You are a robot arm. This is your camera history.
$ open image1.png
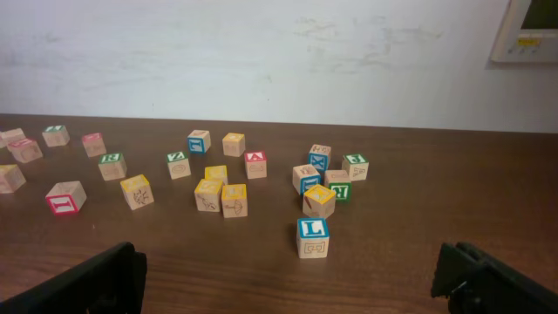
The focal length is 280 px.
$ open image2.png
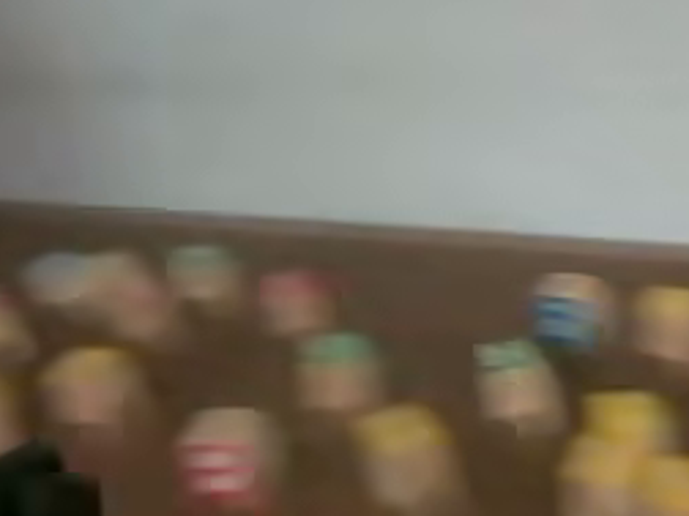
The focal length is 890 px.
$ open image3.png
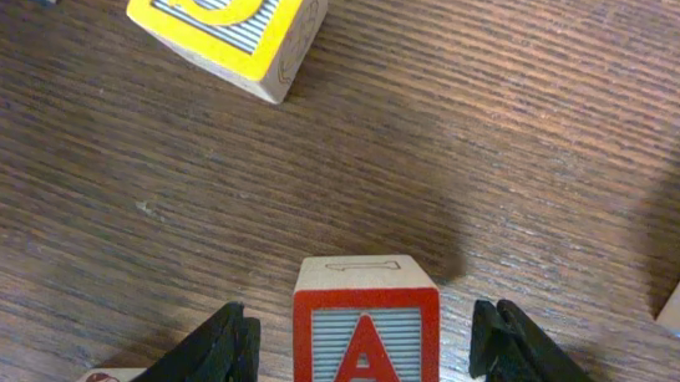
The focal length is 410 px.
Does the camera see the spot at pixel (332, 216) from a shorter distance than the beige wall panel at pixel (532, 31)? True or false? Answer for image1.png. True.
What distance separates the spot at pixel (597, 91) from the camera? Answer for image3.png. Its depth is about 12 centimetres.
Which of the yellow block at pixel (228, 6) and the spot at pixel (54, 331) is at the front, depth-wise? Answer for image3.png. Should be the yellow block at pixel (228, 6).
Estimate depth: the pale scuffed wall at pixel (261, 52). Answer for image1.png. It's roughly 56 centimetres from the lens.
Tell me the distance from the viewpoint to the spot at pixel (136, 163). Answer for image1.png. I'd say 48 centimetres.
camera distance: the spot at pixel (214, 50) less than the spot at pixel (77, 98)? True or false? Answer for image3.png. True.
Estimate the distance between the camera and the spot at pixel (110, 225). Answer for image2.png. The spot at pixel (110, 225) sits about 88 centimetres away.
